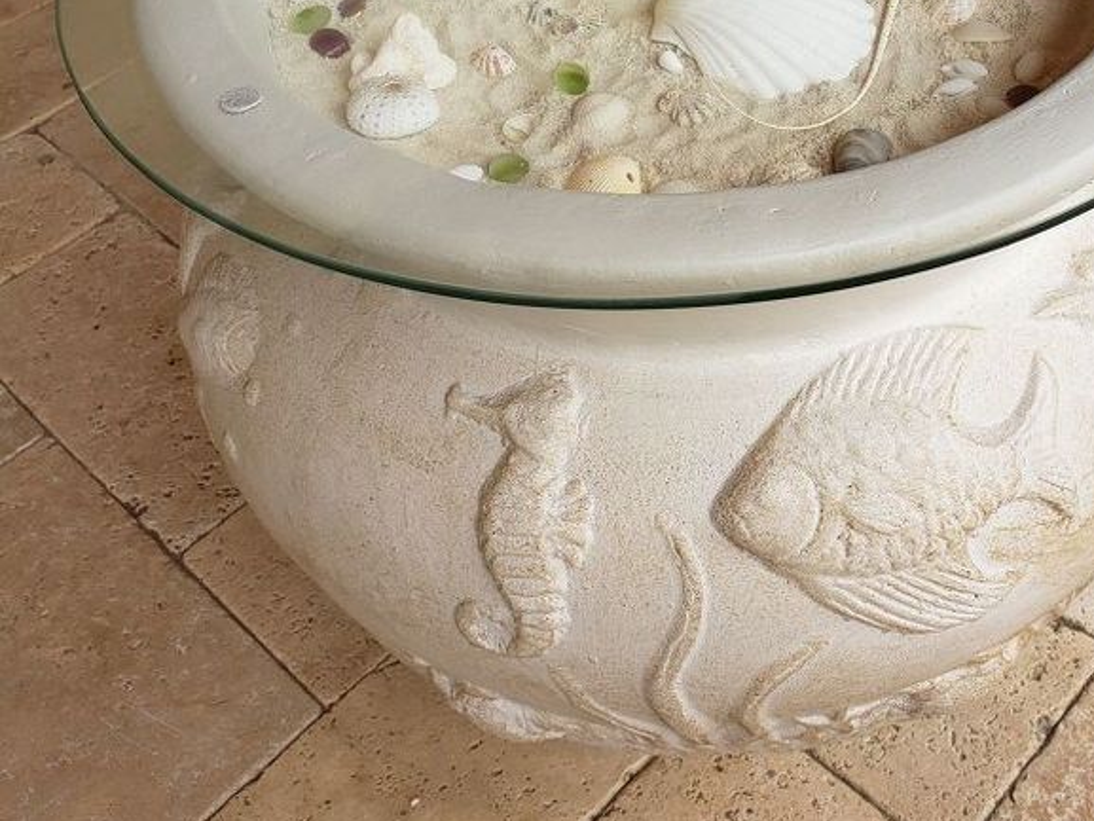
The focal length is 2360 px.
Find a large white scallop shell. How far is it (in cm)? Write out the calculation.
Pixel: (766, 23)
Endpoints: (655, 14), (875, 33)
Span in the image = sqrt((875 - 655)**2 + (33 - 14)**2) = 221 px
True span ~ 12.9 cm
Depth = focal length * true span / span in the image = 2360 * 12.9 / 221 = 137.8 cm
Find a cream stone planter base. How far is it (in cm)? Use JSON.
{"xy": [719, 471], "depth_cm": 124.6}
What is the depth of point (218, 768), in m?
1.507
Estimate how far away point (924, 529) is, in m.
1.255
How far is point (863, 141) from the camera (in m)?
1.292
